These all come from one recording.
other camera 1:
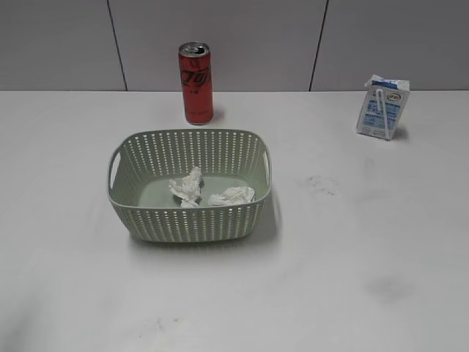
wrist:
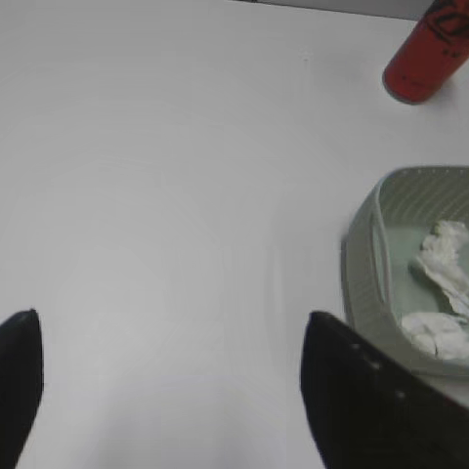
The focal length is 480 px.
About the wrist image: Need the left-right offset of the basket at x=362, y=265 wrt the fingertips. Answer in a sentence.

Taken left-right from the claw, the basket at x=362, y=265 is located 14.9 centimeters to the right.

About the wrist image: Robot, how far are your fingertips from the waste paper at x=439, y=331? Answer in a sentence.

Measured from the fingertips, the waste paper at x=439, y=331 is 36.0 centimeters away.

